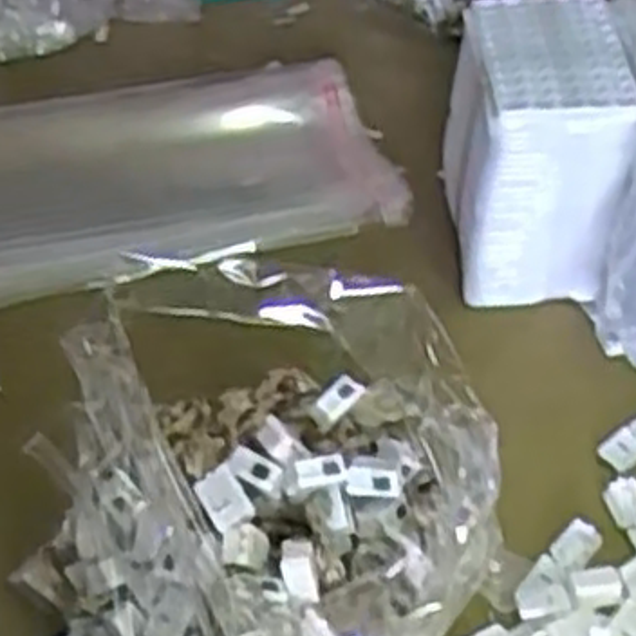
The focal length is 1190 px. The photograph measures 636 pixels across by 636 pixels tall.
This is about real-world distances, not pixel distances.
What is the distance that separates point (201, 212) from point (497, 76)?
0.224 metres

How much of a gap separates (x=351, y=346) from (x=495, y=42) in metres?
0.223

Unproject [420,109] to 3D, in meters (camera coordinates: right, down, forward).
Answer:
(0.077, -0.158, 0.897)

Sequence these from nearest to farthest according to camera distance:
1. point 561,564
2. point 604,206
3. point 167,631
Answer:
1. point 167,631
2. point 561,564
3. point 604,206

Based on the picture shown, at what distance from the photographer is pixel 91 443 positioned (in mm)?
560

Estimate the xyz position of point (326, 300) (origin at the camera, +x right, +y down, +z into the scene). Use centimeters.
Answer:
(0.4, -0.9, 59.7)

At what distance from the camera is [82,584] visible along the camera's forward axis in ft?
1.902

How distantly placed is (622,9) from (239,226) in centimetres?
28.5

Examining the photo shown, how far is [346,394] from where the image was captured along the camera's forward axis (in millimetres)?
602

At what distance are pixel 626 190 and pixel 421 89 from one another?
0.864 ft

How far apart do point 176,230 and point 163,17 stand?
25.1 centimetres

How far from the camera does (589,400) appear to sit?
73.0cm

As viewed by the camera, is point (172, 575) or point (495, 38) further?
point (495, 38)

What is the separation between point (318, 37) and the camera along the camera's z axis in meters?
0.983

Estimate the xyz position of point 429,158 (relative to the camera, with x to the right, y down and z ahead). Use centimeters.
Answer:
(8.1, -11.6, 86.3)

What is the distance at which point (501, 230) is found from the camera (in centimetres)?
72.7

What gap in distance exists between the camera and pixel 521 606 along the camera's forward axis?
61.1cm

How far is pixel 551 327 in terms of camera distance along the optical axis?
778 mm

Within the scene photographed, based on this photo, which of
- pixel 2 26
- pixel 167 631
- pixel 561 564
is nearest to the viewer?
pixel 167 631

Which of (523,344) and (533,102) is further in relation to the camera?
(523,344)

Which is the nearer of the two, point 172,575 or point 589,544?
point 172,575

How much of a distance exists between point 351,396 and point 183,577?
0.121 metres

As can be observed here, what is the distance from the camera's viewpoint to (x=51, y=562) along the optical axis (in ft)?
1.962
